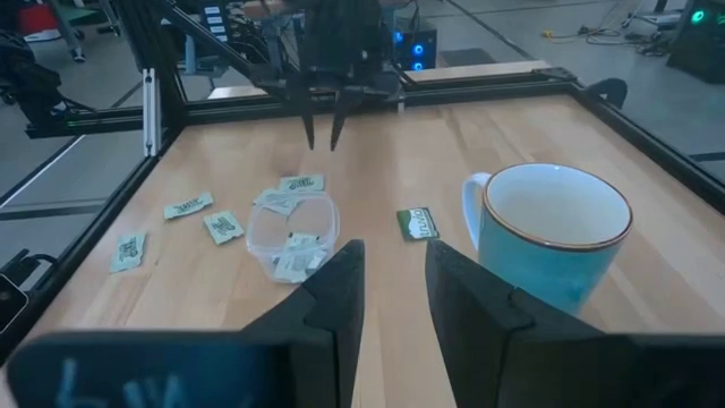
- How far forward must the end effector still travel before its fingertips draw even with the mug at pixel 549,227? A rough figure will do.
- 117mm
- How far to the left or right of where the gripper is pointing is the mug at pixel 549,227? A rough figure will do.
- right 109mm
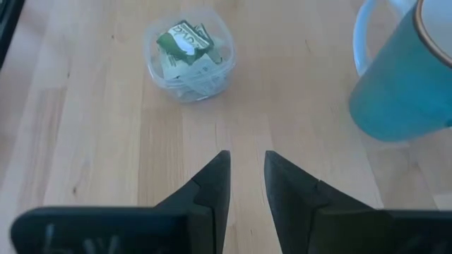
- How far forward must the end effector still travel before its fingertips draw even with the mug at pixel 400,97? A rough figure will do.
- 80mm
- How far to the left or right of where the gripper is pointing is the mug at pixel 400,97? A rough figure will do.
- right 128mm
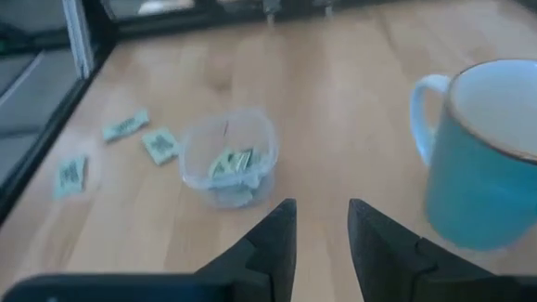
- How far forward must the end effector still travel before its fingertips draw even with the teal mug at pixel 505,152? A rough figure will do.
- 51mm
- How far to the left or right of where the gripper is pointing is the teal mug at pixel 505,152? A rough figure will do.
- right 98mm
